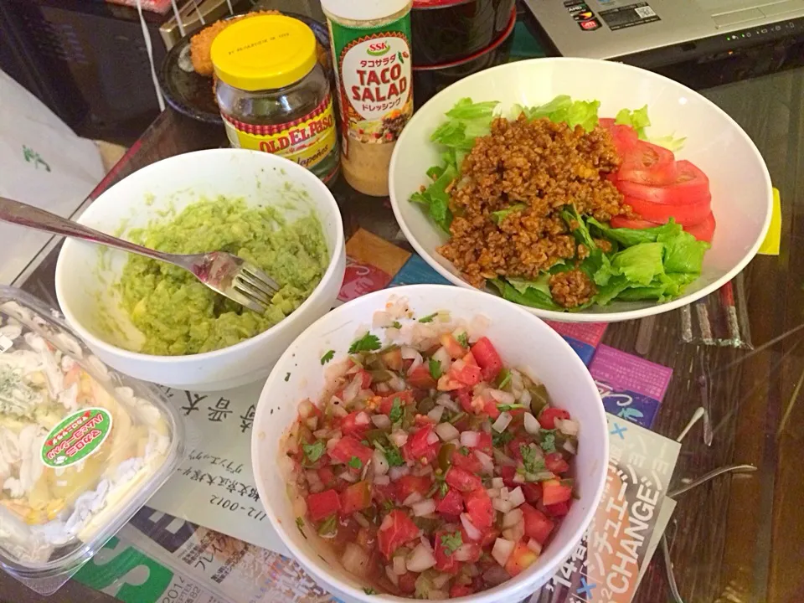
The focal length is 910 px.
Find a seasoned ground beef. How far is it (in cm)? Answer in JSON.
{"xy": [533, 198], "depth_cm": 54.3}
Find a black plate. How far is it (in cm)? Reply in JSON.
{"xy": [200, 86], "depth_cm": 61.0}
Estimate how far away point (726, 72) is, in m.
0.666
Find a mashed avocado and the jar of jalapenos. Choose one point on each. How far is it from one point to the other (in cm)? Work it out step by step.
Mashed avocado: at (197, 304), depth ~ 52.2 cm
Jar of jalapenos: at (276, 92), depth ~ 52.9 cm
Difference across the image ~ 13.0 cm
Depth difference = 52.9 - 52.2 = 0.7 cm
Straight-line distance = sqrt(difference across the image**2 + depth difference**2) = sqrt(13.0**2 + 0.7**2) = 13.0 cm
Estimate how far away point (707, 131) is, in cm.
59.3
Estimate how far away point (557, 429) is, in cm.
46.5
